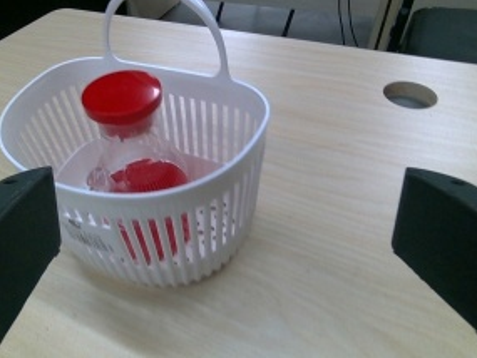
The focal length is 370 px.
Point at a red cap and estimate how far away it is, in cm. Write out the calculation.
Pixel: (123, 97)
Opposite edges: (81, 99), (159, 99)
Span in pixels = 159 - 81 = 78 px
Physical span: about 4.2 cm
Distance = focal length * physical span / span in pixels = 370 * 4.2 / 78 = 19.9 cm
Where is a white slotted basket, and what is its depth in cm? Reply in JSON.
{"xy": [231, 136], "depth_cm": 25.0}
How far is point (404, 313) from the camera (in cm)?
21.4
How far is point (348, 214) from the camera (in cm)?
26.8
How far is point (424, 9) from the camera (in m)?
0.96
